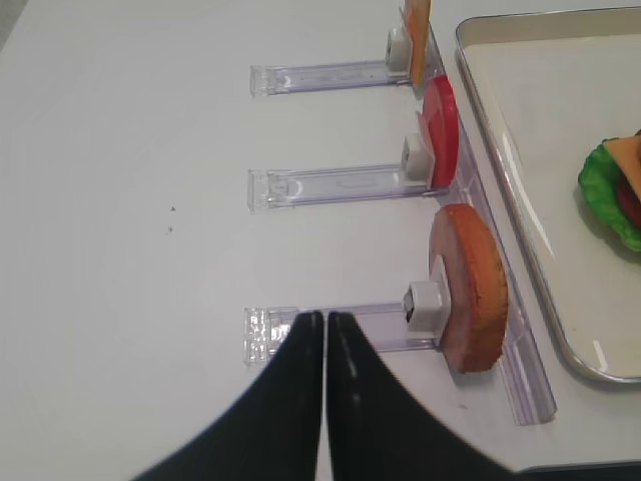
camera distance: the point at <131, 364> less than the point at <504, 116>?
Yes.
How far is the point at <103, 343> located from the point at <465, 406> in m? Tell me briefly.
~0.249m
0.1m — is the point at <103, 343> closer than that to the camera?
No.
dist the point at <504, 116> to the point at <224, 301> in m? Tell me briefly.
They're about 0.287m apart.
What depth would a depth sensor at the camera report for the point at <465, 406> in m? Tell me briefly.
Depth: 0.302m.
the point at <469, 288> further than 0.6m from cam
No.
